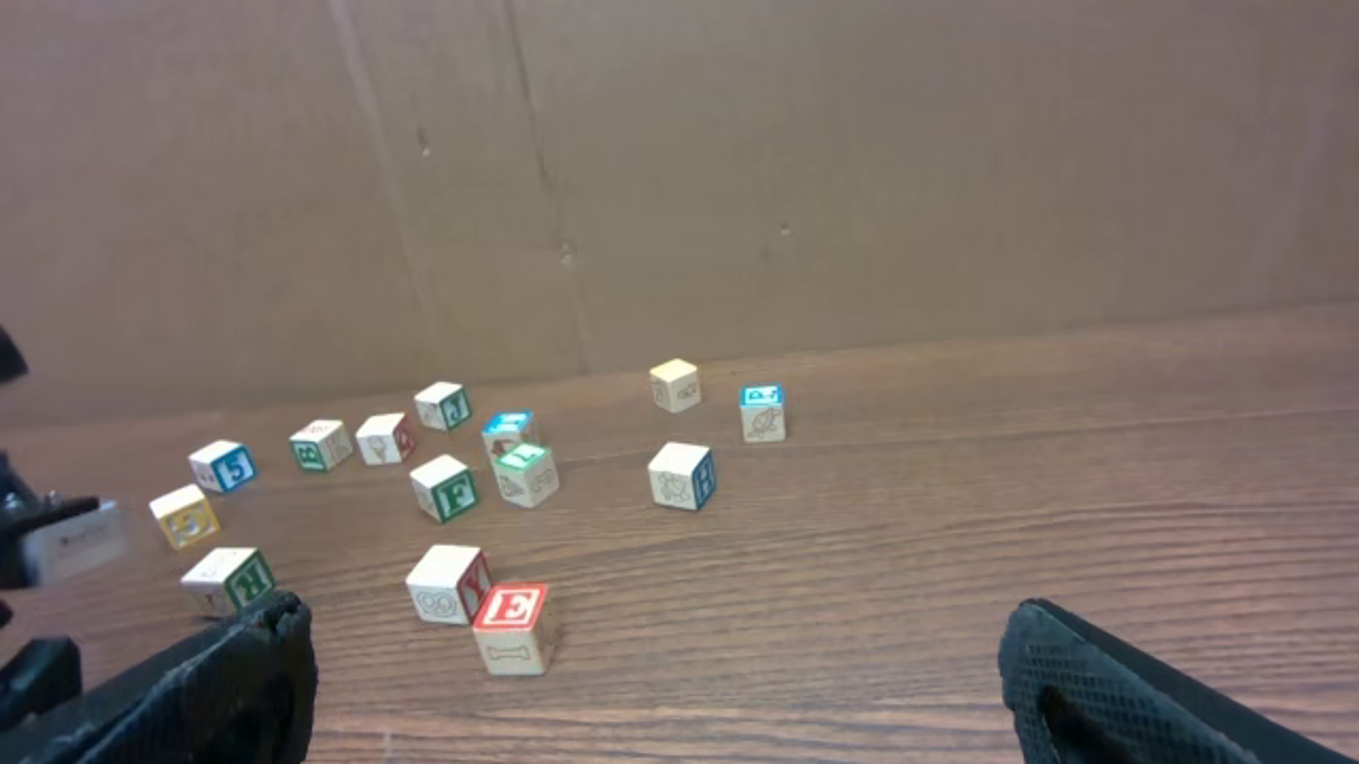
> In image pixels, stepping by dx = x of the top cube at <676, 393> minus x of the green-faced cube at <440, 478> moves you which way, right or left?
right
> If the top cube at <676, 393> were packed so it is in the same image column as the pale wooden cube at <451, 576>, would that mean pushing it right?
no
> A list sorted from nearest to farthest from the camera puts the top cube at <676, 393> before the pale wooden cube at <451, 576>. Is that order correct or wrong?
wrong
